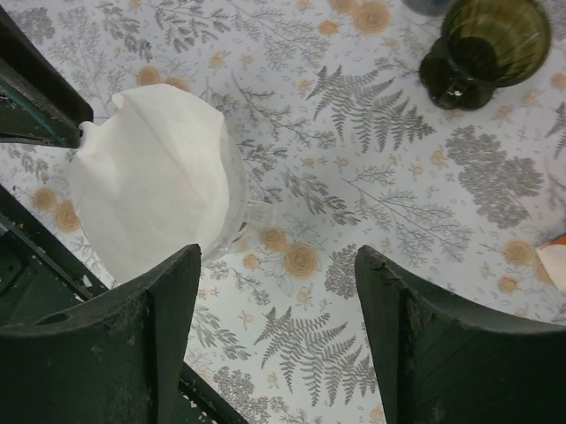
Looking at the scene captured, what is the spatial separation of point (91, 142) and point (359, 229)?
297 mm

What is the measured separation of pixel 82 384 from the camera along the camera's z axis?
0.202 ft

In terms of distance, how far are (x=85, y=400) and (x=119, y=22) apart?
1.666ft

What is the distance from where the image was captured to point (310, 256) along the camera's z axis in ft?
1.34

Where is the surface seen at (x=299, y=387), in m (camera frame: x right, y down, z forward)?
(0.020, 0.200, 0.395)

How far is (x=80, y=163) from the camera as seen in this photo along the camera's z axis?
198mm

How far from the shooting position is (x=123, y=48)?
0.44 m

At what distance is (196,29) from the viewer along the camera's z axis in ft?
1.45

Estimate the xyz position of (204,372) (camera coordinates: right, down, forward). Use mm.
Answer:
(-90, 186, 402)

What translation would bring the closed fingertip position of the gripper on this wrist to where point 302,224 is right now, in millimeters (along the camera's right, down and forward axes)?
(26, -4, 262)

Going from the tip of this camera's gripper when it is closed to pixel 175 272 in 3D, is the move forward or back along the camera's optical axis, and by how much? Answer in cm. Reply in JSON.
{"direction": "back", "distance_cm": 3.5}

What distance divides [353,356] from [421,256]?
0.14 metres

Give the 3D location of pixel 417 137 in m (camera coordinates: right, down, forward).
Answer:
(0.163, -0.091, 0.413)

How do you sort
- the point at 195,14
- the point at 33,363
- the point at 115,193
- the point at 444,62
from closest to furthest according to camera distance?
the point at 33,363, the point at 115,193, the point at 444,62, the point at 195,14

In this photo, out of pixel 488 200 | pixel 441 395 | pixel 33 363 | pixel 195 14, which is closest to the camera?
pixel 33 363

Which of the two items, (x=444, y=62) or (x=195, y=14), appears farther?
(x=195, y=14)

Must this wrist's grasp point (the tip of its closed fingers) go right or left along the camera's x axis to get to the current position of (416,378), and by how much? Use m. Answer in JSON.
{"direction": "right", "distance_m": 0.035}

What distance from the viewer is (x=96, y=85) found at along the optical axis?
0.44m

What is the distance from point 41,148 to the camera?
0.44m

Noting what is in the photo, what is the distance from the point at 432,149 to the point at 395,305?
36.0 cm

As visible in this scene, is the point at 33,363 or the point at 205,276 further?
the point at 205,276

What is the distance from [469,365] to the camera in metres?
0.06

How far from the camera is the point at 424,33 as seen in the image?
16.71 inches

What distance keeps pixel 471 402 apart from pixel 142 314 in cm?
7.5

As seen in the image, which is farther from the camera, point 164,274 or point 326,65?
point 326,65

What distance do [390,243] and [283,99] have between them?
0.710 ft

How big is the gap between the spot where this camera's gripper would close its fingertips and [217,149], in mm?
73
